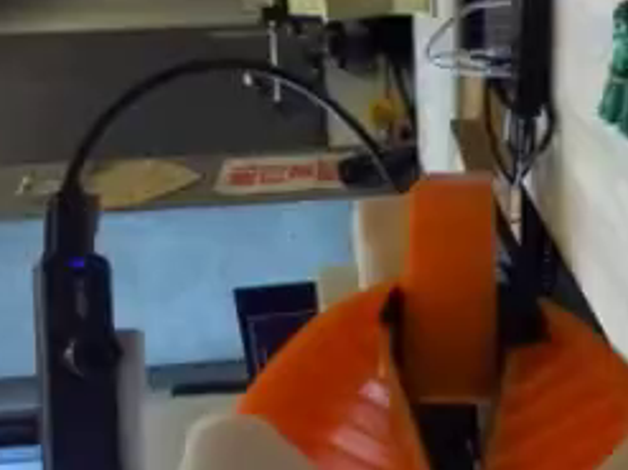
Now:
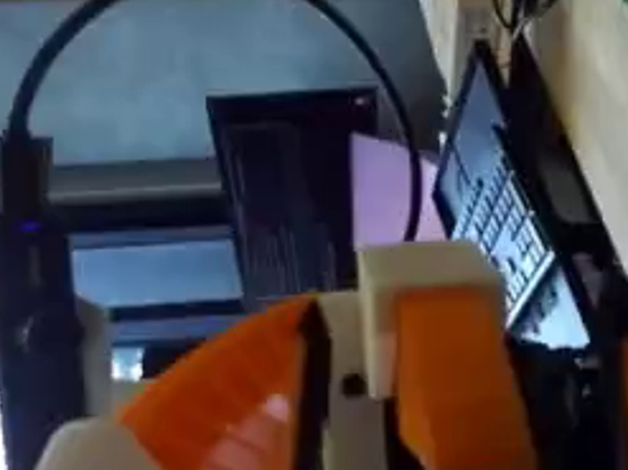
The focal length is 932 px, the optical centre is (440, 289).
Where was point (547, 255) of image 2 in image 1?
hidden
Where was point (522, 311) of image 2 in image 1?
hidden
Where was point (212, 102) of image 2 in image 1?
[239, 294]
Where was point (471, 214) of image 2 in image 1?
hidden
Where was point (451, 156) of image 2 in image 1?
hidden
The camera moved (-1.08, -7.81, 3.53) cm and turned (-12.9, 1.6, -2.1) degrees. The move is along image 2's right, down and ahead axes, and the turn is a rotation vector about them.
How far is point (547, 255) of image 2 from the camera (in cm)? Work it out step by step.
Same point in image 1: hidden, so can't triangulate
Depth by eye ~ 76.2 cm
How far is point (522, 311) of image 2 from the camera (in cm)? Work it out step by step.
Same point in image 1: hidden, so can't triangulate
Depth by eye ~ 86.2 cm
